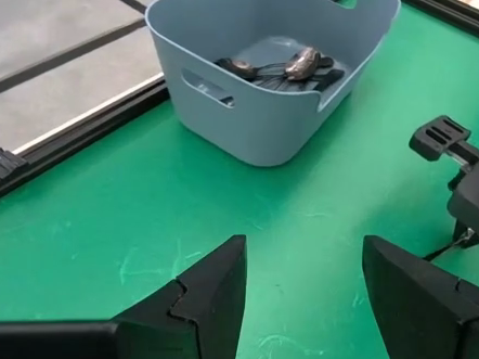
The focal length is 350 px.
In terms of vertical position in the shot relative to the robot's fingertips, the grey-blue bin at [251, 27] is further up.
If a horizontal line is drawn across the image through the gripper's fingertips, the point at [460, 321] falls below it.
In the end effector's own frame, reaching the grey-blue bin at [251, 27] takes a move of 4 cm left, 10 cm up and 42 cm forward.
